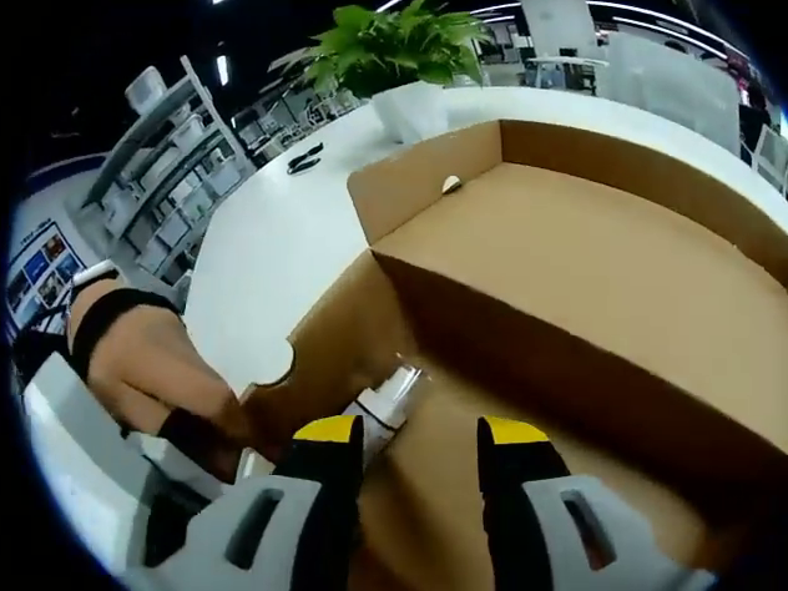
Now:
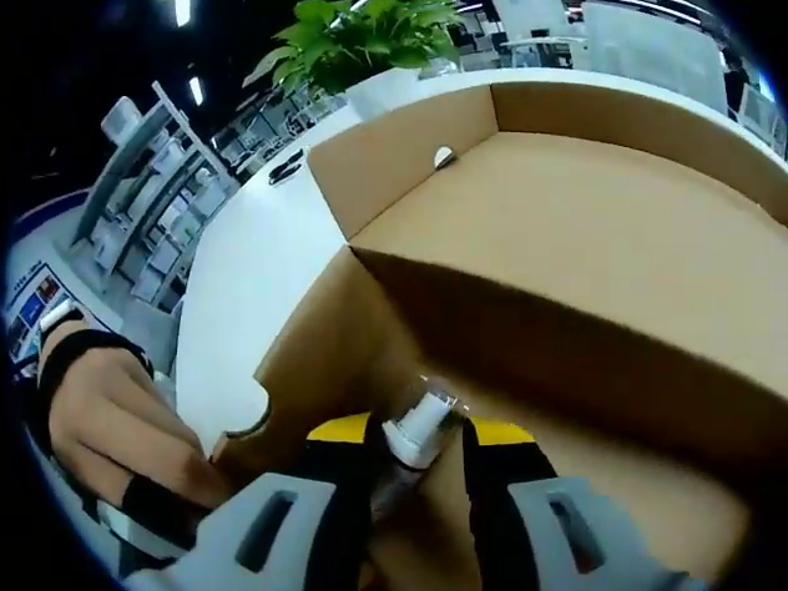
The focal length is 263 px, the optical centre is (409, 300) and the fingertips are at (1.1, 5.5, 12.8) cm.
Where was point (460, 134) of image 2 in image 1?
[468, 164]
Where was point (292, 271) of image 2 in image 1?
[304, 263]
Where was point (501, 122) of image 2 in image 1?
[506, 155]
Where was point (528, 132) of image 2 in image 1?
[530, 166]
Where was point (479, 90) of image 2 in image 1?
[489, 126]
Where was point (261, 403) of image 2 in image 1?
[286, 362]
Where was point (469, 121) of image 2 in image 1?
[477, 153]
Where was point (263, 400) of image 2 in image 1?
[289, 359]
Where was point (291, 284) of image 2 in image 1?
[303, 274]
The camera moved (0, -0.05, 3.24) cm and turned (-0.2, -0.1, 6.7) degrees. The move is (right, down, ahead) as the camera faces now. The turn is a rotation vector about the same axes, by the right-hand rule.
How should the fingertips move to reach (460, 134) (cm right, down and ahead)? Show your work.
Same point in image 1: (468, 164)
Lens distortion: too large to triangulate
Estimated depth ≈ 13.5 cm
Right of the camera ≈ 3.1 cm
Down from the camera ≈ -10.2 cm
Offset = (right, down, depth) - fingertips = (3.1, -10.2, 13.5) - (1.1, 5.5, 12.8) = (2.0, -15.7, 0.7) cm
Between the fingers? no
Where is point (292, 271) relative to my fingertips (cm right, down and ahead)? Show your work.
Same point in image 1: (304, 263)
Lens distortion: too large to triangulate
Estimated depth ≈ 29.4 cm
Right of the camera ≈ -14.1 cm
Down from the camera ≈ -3.5 cm
Offset = (right, down, depth) - fingertips = (-14.1, -3.5, 29.4) - (1.1, 5.5, 12.8) = (-15.2, -9.0, 16.6) cm
Between the fingers? no
